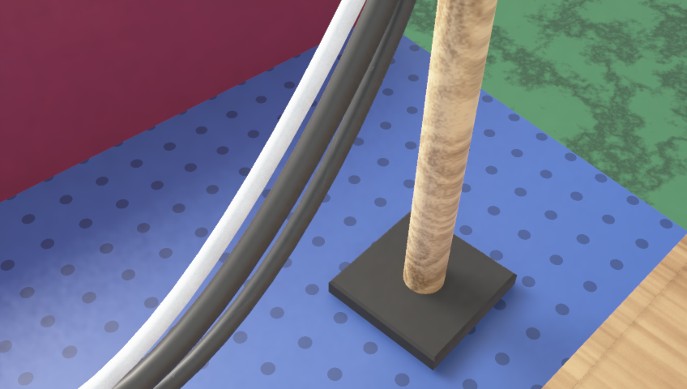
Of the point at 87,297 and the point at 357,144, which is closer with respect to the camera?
the point at 87,297

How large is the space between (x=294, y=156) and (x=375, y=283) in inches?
9.16

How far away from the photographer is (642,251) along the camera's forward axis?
62.7 centimetres

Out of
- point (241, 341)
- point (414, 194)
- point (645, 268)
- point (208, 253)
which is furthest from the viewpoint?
point (645, 268)

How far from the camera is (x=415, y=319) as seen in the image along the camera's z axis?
562 mm

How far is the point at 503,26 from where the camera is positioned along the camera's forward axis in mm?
2121

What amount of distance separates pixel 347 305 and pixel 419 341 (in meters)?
0.061

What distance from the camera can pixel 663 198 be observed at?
5.654 feet

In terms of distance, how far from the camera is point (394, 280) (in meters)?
0.584

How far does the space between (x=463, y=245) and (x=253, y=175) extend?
0.293 metres

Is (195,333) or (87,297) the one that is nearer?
(195,333)

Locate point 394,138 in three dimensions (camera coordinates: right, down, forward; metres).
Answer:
(0.044, -0.048, 0.705)

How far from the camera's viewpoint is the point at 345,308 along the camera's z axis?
586 millimetres

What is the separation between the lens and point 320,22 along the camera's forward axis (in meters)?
0.774

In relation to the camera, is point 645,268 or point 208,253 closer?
point 208,253

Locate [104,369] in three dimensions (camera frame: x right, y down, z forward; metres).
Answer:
(-0.099, 0.073, 0.340)

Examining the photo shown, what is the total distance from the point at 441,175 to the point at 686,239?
6.35 inches

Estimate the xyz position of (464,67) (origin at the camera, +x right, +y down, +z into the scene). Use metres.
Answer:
(0.063, -0.066, 0.428)

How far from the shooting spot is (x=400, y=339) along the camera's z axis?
0.558 metres

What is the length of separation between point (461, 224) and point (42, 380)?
323mm

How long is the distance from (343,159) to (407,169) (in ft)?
0.965

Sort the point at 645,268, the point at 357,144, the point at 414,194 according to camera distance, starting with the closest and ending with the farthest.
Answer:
the point at 414,194 < the point at 645,268 < the point at 357,144

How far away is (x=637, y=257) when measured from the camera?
62.3cm
